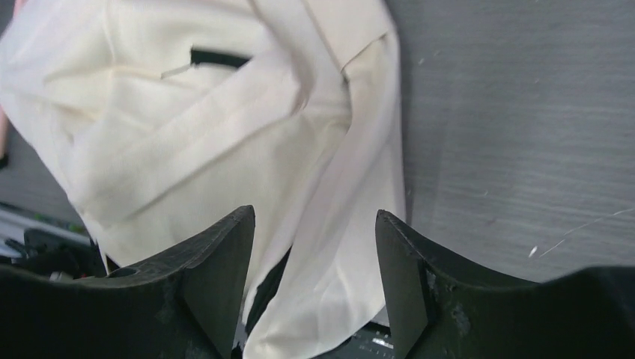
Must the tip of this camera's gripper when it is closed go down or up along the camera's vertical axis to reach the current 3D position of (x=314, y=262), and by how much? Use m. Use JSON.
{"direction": "down", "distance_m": 0.039}

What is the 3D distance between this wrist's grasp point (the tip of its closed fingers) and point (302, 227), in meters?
0.069

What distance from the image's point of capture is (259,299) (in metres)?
0.204

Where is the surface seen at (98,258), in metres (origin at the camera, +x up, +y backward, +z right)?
(-0.102, -0.418, -0.288)

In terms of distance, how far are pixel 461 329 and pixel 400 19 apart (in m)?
0.242

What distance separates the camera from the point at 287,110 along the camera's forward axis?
22.4cm

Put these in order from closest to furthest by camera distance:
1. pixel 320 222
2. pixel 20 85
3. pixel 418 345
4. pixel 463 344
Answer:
pixel 463 344
pixel 418 345
pixel 320 222
pixel 20 85

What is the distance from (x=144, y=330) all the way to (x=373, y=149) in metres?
0.170

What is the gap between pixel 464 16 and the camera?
23.0 centimetres

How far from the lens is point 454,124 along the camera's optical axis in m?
0.244

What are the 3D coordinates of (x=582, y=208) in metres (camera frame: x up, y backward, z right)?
(-0.019, -0.222, 0.182)

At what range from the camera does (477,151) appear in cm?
24.1

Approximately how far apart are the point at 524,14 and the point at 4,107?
450 millimetres

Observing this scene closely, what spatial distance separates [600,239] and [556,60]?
0.416ft

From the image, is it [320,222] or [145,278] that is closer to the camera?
[145,278]

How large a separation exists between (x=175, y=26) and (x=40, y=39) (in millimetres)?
136

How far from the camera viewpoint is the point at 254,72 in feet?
0.700

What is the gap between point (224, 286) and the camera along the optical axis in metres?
0.105

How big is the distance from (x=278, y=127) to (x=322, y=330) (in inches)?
5.92

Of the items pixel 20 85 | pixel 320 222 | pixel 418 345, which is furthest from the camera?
pixel 20 85

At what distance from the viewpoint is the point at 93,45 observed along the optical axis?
22.4 cm

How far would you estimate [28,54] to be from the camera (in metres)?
0.266

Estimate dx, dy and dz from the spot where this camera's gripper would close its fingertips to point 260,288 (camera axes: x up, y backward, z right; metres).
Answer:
(-0.054, -0.064, -0.036)

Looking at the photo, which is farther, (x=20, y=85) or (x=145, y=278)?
(x=20, y=85)

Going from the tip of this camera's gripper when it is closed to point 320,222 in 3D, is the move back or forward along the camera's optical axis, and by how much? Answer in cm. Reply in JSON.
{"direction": "forward", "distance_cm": 6.5}

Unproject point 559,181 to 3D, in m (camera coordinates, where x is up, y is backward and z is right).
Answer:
(-0.001, -0.224, 0.168)

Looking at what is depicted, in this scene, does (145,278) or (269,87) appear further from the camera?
(269,87)
